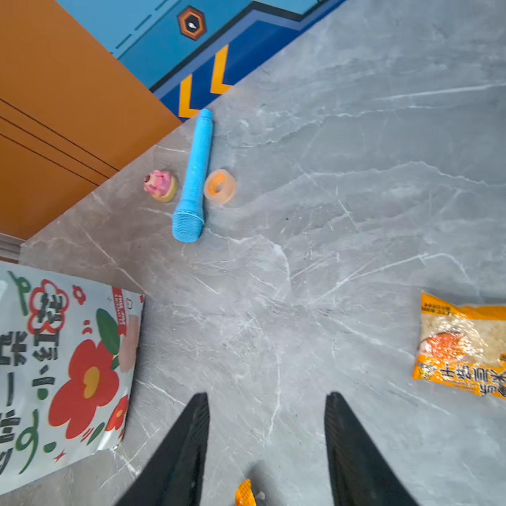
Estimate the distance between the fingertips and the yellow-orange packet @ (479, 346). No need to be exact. 23 cm
